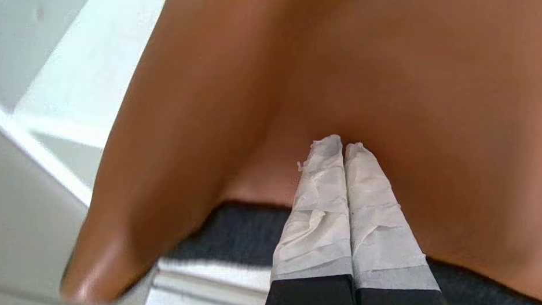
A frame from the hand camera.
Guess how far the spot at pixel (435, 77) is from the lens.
That's 14.2 cm.
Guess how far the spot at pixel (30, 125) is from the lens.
That's 23.5 cm.
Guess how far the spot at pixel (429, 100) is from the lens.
That's 14.4 cm.
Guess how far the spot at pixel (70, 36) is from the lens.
That's 24.6 cm.
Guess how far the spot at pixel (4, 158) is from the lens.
That's 25.9 cm.
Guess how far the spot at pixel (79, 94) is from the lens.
That's 23.5 cm.
